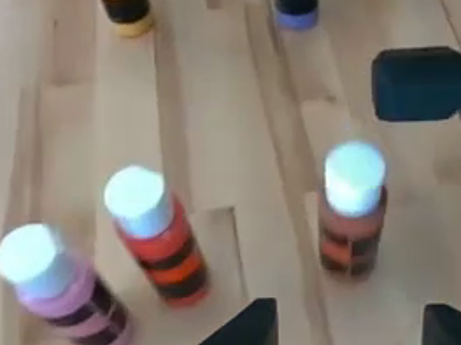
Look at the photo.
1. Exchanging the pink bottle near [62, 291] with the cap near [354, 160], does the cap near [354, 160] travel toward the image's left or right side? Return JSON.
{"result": "left"}
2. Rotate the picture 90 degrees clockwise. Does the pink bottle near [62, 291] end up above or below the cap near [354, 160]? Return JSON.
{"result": "above"}
